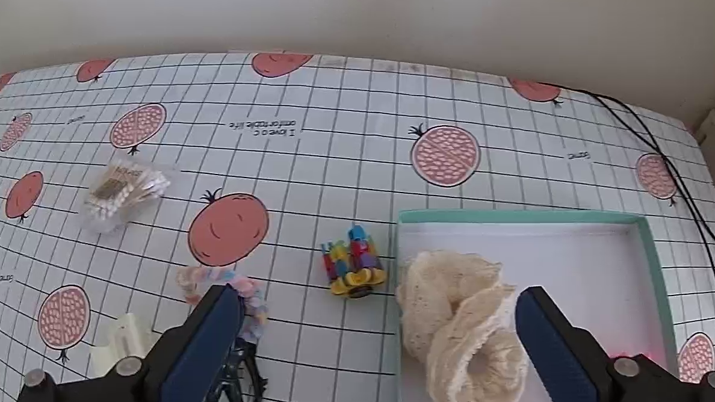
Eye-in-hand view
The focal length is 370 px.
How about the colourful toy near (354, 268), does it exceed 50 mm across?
no
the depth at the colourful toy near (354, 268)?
Estimated at 237 mm.
